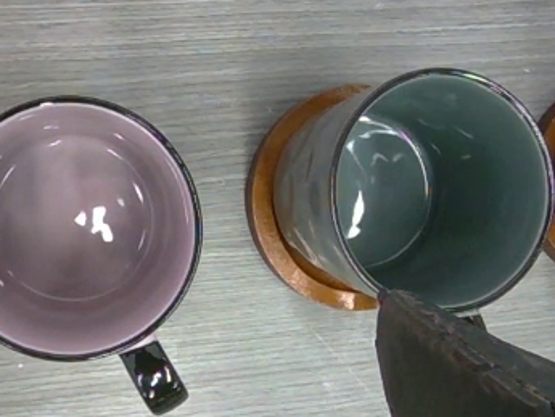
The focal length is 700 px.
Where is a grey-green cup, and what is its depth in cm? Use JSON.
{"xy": [415, 187], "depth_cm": 33.9}
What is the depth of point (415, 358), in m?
0.125
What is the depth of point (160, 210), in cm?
31.4
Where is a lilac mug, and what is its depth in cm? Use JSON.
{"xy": [69, 206], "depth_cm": 31.5}
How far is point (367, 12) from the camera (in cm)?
34.5
